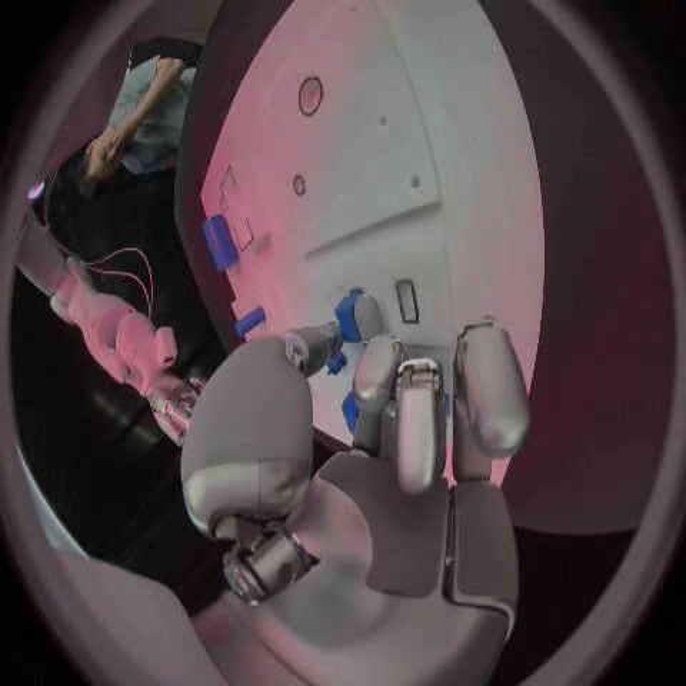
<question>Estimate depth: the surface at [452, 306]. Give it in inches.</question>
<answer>4.1</answer>
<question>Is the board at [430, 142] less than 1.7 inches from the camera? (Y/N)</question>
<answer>N.</answer>
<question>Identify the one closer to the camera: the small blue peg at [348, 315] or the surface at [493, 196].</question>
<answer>surface at [493, 196]</answer>
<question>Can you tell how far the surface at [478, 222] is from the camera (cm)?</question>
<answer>7.8</answer>
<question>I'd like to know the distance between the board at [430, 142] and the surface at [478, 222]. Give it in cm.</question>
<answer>4.0</answer>
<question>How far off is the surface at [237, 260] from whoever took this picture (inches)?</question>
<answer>9.4</answer>
